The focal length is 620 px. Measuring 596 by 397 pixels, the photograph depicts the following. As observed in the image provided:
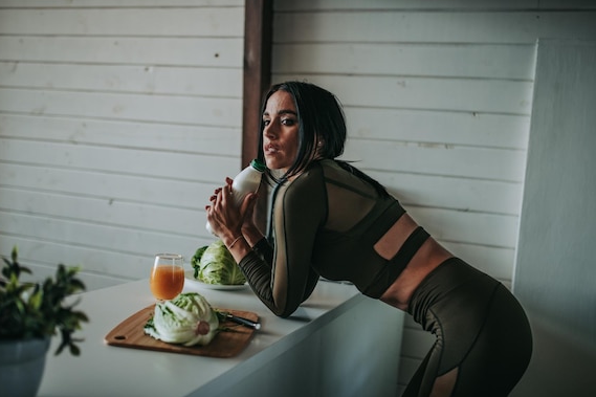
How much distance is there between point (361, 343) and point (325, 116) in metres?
0.91

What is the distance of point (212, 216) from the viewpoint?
1776 mm

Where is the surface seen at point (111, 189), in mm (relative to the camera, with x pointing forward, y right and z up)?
(3166, -954, 48)

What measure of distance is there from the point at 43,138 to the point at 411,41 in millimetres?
2020

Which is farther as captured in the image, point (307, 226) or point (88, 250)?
point (88, 250)

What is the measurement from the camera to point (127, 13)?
3040mm

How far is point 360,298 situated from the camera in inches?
83.9

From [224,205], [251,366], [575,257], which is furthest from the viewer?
[575,257]

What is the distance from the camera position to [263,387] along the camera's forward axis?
61.1 inches

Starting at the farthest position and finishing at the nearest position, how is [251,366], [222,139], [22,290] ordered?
[222,139] > [251,366] > [22,290]

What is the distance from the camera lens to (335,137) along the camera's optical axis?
68.0 inches

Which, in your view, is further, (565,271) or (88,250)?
(88,250)

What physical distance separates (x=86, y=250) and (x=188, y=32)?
4.13ft

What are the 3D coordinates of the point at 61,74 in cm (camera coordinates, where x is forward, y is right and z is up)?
(323, -123, 64)

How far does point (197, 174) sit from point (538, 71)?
1560mm

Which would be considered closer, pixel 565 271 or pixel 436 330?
pixel 436 330

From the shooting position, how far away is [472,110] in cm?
243

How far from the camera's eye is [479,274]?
1569 mm

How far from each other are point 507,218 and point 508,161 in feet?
0.72

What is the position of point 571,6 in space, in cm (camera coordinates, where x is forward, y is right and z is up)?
(227, 100, 70)

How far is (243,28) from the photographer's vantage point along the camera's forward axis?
9.12 ft

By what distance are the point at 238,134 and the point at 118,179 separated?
729 mm

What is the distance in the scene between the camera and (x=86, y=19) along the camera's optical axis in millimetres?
3133
